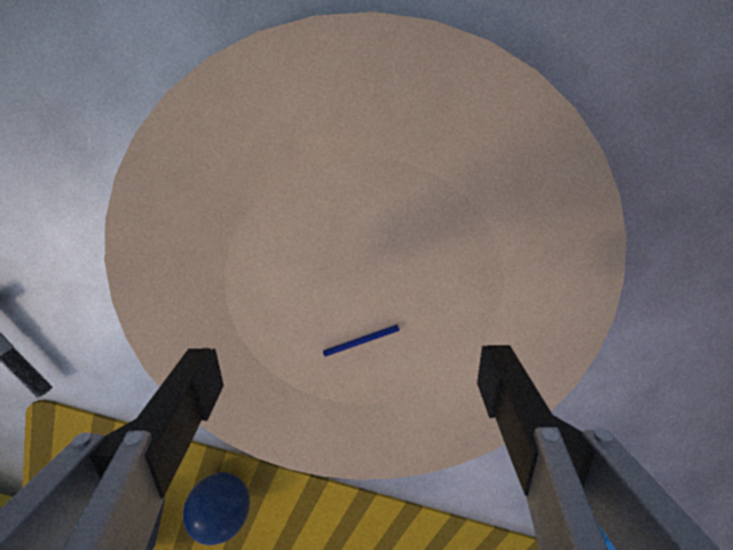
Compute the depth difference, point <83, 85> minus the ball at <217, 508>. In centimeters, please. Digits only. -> -7.4
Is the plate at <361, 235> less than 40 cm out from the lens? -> yes
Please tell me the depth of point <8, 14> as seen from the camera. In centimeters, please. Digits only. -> 16.9
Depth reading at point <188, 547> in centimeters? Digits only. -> 32.9
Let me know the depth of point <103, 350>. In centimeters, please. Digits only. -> 24.5
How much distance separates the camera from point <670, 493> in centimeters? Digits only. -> 29.6
